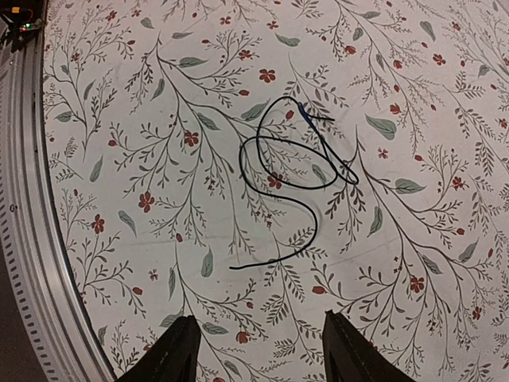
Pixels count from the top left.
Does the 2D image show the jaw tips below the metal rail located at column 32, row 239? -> yes
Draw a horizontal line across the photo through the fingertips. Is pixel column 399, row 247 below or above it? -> above
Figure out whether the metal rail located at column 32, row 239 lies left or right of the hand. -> left
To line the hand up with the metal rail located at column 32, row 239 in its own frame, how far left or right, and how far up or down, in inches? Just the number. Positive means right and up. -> [-10.9, -3.0]
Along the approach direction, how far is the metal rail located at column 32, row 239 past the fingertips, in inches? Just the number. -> 5.6
